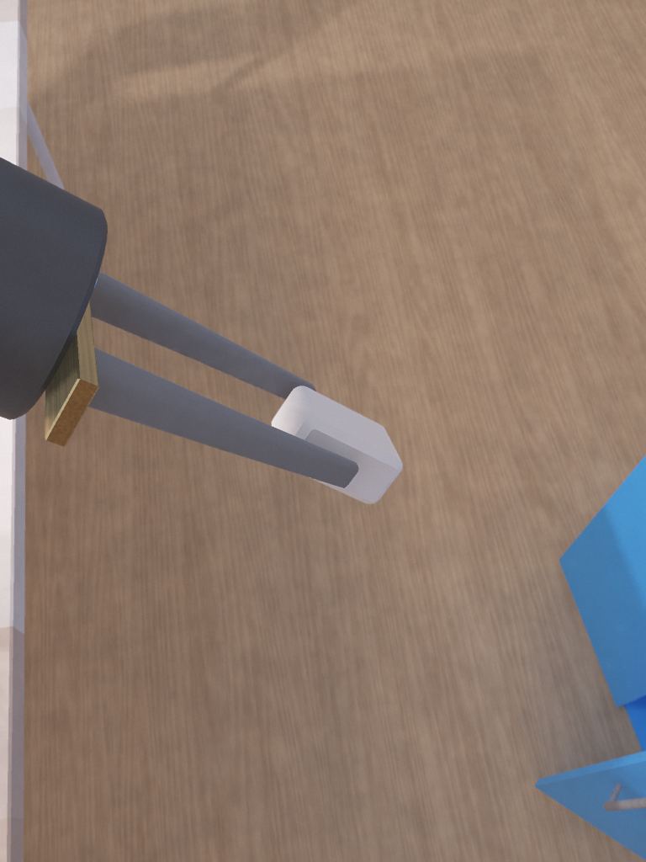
**Do you think point (x=221, y=457) or the plug at (x=342, y=440) is closer to the camera? Use a full sentence.**
The nearer to the camera, of point (x=221, y=457) and the plug at (x=342, y=440), is the plug at (x=342, y=440).

**Point (x=456, y=720) vs point (x=58, y=236), which is nearer the lens? Use a full sentence.**
Comparing point (x=456, y=720) with point (x=58, y=236), the nearer to the camera is point (x=58, y=236).

**Point (x=176, y=363) — depth? Roughly is fine. Use a full sentence.**
The distance from the camera to point (x=176, y=363) is 6 ft.

**Looking at this photo, is point (x=552, y=793) or point (x=269, y=453) farther from where the picture was taken? Use a full sentence.**
Of point (x=552, y=793) and point (x=269, y=453), the more distant from the viewpoint is point (x=552, y=793).

**For this image, determine the depth of point (x=606, y=408). Roughly is fine. Use a full sentence.**
From the viewpoint of this photo, point (x=606, y=408) is 6 ft away.

